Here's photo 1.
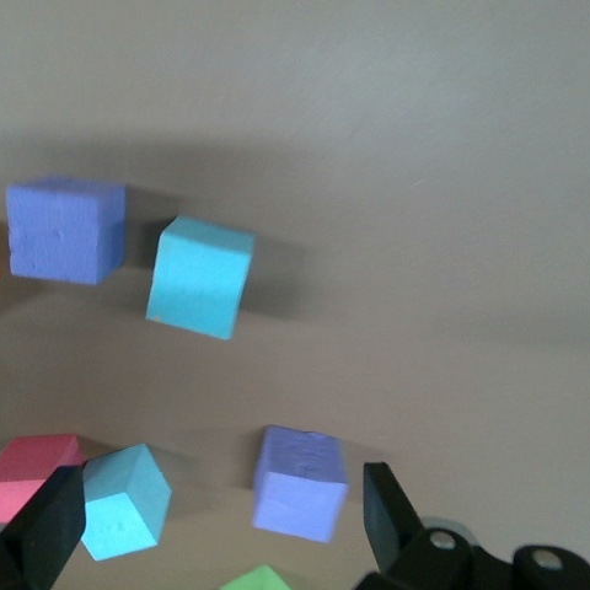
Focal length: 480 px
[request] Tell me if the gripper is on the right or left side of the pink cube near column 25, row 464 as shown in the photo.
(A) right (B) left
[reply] (A)
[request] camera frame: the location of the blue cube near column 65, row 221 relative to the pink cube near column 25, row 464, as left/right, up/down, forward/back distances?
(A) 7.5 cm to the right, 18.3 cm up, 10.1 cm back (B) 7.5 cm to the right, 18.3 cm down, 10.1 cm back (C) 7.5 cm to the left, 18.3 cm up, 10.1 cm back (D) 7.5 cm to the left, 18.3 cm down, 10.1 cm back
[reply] (A)
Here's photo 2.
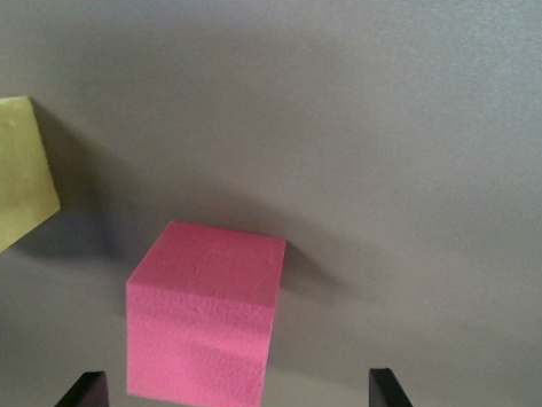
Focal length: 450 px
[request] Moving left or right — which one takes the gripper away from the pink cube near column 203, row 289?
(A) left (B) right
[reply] (B)
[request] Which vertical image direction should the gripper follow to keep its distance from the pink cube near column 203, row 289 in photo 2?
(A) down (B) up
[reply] (A)
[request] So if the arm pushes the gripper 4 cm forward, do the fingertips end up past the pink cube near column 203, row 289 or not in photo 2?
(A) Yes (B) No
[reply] (A)
